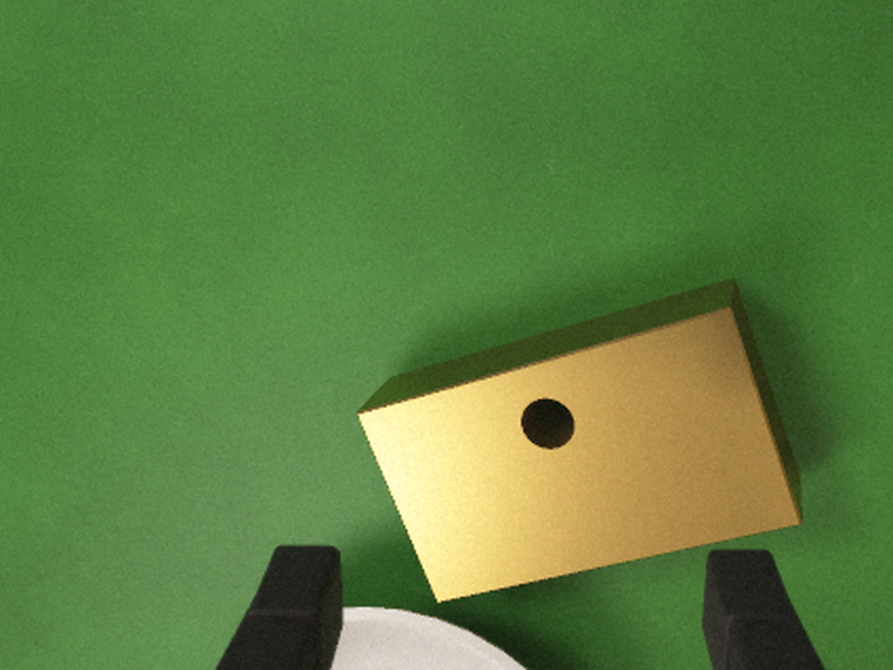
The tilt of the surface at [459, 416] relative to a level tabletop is 0 degrees.
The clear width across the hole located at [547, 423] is 0.011 m.
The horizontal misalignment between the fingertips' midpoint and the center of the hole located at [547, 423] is 0.008 m.
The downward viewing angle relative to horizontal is 64 degrees.
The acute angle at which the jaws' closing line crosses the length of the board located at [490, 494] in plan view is 21 degrees.
